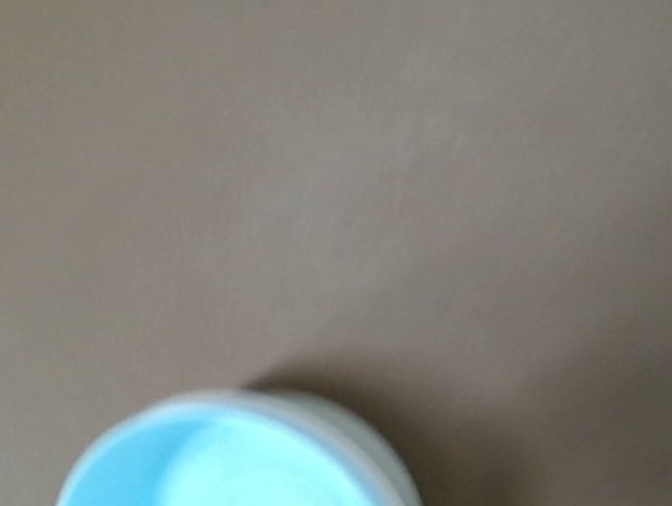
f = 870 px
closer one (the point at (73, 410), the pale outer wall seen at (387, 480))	pale outer wall seen at (387, 480)
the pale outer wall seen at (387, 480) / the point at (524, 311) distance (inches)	2.8
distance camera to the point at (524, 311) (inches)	10.8
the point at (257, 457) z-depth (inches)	11.5
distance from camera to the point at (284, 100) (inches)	11.6
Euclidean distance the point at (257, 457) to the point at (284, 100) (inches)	4.7
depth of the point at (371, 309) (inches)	11.5
